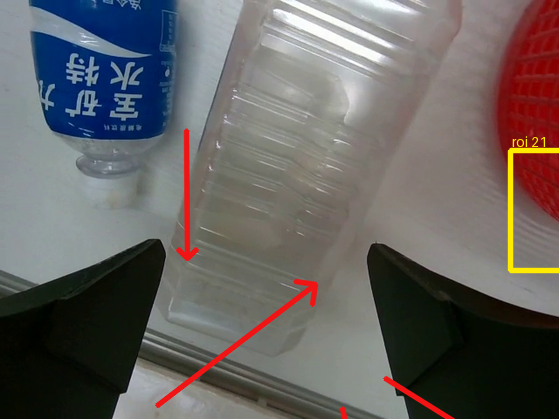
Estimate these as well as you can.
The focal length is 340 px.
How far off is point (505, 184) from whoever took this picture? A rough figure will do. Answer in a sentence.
Along the camera's viewing axis, point (505, 184) is 209 millimeters out.
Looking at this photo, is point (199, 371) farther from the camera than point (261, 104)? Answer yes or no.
yes
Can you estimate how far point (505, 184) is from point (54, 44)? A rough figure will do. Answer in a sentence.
In the real scene, point (54, 44) and point (505, 184) are separated by 248 millimeters, point to point.
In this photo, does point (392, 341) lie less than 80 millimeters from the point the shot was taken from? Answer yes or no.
no
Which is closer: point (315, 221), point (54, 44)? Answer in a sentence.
Of the two, point (315, 221) and point (54, 44), the one nearest the camera is point (54, 44).
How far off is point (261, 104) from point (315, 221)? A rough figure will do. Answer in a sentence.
The distance of point (315, 221) from point (261, 104) is about 81 millimeters.
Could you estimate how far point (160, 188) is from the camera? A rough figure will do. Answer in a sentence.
Relative to the camera, point (160, 188) sits at a depth of 225 millimeters.
